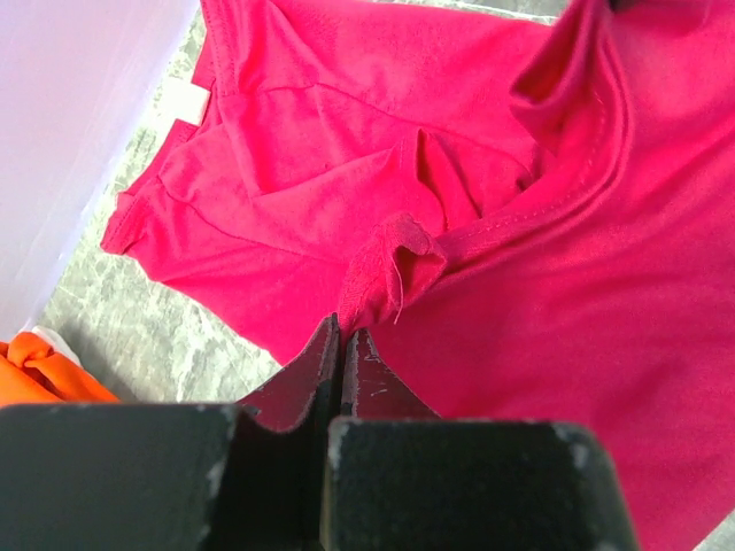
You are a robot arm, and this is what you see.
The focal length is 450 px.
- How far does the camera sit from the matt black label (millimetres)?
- I don't see any matt black label in this image.
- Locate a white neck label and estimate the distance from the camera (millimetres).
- [184, 106], 327 mm
